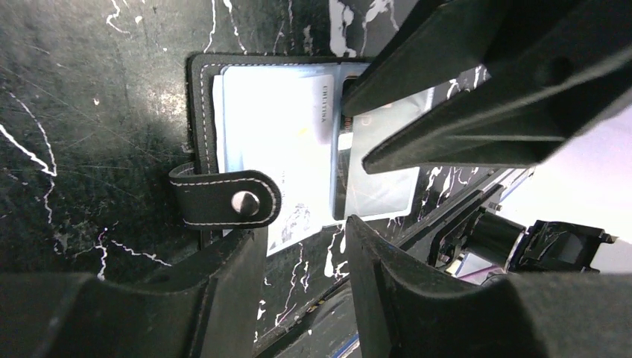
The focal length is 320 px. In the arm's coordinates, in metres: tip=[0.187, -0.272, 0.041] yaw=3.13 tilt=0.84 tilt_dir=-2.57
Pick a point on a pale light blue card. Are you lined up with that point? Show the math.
Pale light blue card: pixel (276, 134)
Where the gripper would land, going straight down: (278, 204)
Gap right in the picture ≈ -0.001 m
Gap up in the picture ≈ 0.037 m
Picture right, in the arm's axes = (cos(yaw), sin(yaw)) = (cos(3.13), sin(3.13)) = (-1.000, 0.012)
Picture up, in the arm's axes = (-sin(yaw), cos(yaw)) = (-0.012, -1.000)
Move = gap right · picture right + gap up · picture up = -0.001 · (-1.000, 0.012) + 0.037 · (-0.012, -1.000) = (0.001, -0.037) m
New position = tip + move = (0.187, -0.272) + (0.001, -0.037) = (0.188, -0.309) m
Distance to move = √(0.001² + (-0.037)²) = 0.037 m
Lined up (within 0.02 m)? 0.037 ≥ 0.02, so no
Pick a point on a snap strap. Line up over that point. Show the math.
Snap strap: pixel (223, 198)
Where the gripper would land, going straight down: (278, 204)
Gap right in the picture ≈ -0.040 m
Gap up in the picture ≈ 0.029 m
Picture right, in the arm's axes = (cos(yaw), sin(yaw)) = (cos(3.13), sin(3.13)) = (-1.000, 0.012)
Picture up, in the arm's axes = (-sin(yaw), cos(yaw)) = (-0.012, -1.000)
Move = gap right · picture right + gap up · picture up = -0.040 · (-1.000, 0.012) + 0.029 · (-0.012, -1.000) = (0.040, -0.029) m
New position = tip + move = (0.187, -0.272) + (0.040, -0.029) = (0.227, -0.301) m
Distance to move = √(0.040² + (-0.029)²) = 0.049 m
Already lined up (within 0.02 m)? 0.049 ≥ 0.02, so no
